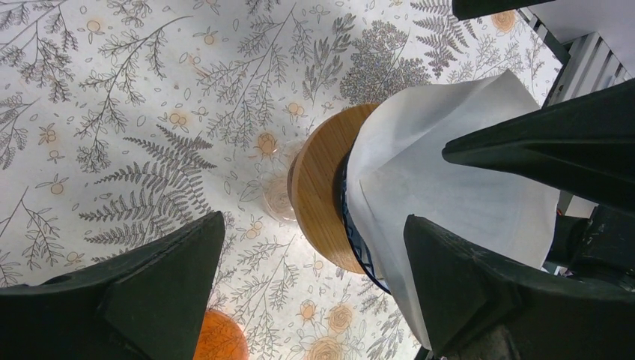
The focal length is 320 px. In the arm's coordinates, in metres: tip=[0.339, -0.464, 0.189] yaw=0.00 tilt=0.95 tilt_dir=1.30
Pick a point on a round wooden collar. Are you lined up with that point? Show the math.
Round wooden collar: pixel (316, 187)
Where the gripper would land, going straight down: (297, 219)
Gap right in the picture ≈ 0.009 m
Gap up in the picture ≈ 0.018 m
Picture right, in the arm's axes = (cos(yaw), sin(yaw)) = (cos(0.00), sin(0.00)) = (1.000, 0.000)
Picture up, in the arm's axes = (-sin(yaw), cos(yaw)) = (0.000, 1.000)
Move = gap right * picture right + gap up * picture up = 0.009 * (1.000, 0.000) + 0.018 * (0.000, 1.000) = (0.009, 0.018) m
Target = tip + move = (0.339, -0.464) + (0.009, 0.018) = (0.348, -0.446) m
Distance to move = sqrt(0.009^2 + 0.018^2) = 0.02012 m
Lined up (within 0.02 m)? 0.02012 >= 0.02, so no
